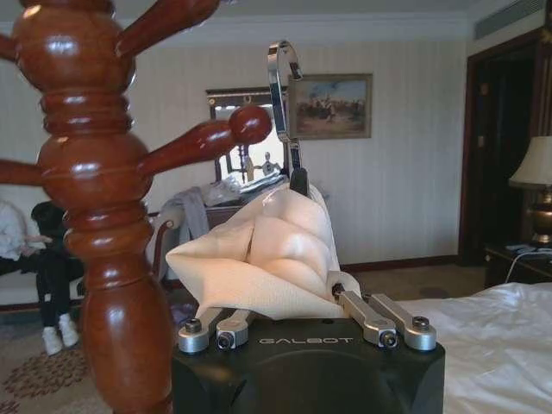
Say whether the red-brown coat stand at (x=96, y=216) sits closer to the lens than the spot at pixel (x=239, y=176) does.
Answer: Yes
